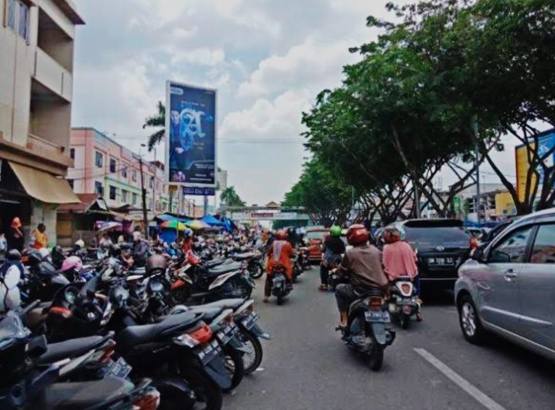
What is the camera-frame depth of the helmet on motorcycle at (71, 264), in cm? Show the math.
Opposite edges: (61, 264), (82, 264)
Real size parallel to the image plane ≈ 31.8 cm
Apparent size = 82 - 61 = 21 px
Focal length ≈ 490 px
Depth = focal length × real size / apparent size = 490 × 31.8 / 21 = 742.0 cm
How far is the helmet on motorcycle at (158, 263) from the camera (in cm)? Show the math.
Opposite edges: (146, 263), (167, 263)
Real size parallel to the image plane ≈ 31.1 cm
Apparent size = 167 - 146 = 21 px
Depth = focal length × real size / apparent size = 490 × 31.1 / 21 = 725.7 cm
